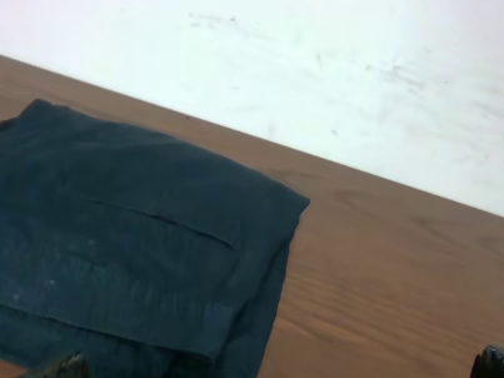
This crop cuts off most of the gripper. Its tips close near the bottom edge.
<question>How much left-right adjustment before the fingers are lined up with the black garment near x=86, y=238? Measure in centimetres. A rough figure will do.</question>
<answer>left 13</answer>
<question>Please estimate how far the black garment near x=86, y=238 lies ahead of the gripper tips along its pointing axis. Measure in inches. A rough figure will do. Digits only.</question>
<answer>7</answer>
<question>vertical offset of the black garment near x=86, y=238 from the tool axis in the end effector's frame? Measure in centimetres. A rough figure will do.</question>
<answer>down 5</answer>
